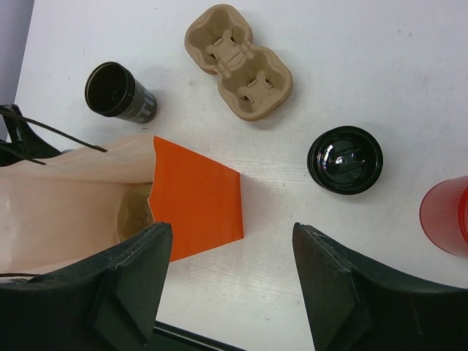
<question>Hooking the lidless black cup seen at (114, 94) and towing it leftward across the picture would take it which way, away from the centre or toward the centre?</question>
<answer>Away from the centre</answer>
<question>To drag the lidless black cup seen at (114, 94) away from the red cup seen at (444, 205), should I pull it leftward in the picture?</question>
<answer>Yes</answer>
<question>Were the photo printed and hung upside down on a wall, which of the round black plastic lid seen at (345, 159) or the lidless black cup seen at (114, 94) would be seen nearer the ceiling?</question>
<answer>The round black plastic lid</answer>
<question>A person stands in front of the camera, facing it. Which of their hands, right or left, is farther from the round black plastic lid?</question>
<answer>Right</answer>
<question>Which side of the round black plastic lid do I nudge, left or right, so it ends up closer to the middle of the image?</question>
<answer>Right</answer>
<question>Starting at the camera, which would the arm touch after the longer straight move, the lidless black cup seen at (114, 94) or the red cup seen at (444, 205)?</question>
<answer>The lidless black cup</answer>
